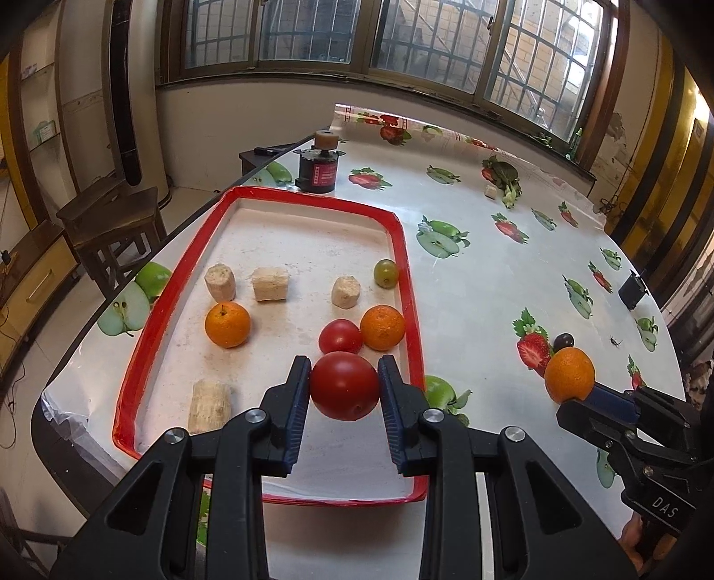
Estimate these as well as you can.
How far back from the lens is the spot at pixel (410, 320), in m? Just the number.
0.226

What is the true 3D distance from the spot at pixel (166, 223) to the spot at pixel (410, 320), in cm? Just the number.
183.6

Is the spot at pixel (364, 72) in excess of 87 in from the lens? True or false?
False.

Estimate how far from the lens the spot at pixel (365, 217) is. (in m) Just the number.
0.329

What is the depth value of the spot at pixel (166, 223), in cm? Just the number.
150.6

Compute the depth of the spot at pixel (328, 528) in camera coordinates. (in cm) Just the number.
12.9

